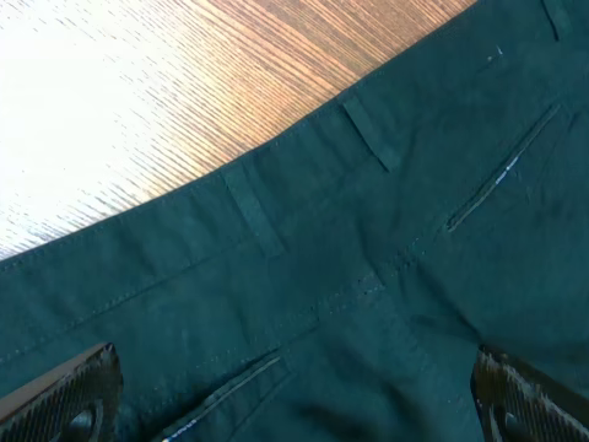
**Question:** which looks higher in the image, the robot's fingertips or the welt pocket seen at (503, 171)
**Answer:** The welt pocket seen at (503, 171).

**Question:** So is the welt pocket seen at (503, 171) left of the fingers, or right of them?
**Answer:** Right.

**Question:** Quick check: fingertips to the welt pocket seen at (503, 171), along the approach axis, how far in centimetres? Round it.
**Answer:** Around 18 cm.

